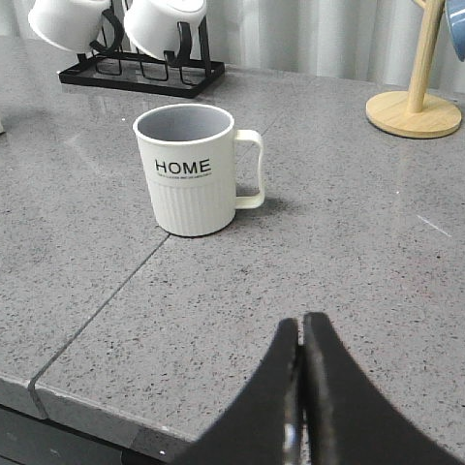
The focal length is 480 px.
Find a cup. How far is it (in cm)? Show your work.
Pixel: (69, 24)
Edge pixels: (31, 26), (121, 26)
Size in pixels = 121 - 31 = 90 px
Actual size: about 12.1 cm
Depth = focal length * actual size / size in pixels = 480 * 12.1 / 90 = 64.5 cm
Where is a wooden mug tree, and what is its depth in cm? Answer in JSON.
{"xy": [413, 113], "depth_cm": 63.2}
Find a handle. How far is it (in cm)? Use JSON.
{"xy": [250, 202], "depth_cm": 45.3}
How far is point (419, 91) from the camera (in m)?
0.621
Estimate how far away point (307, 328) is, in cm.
10.7
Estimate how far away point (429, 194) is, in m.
0.498
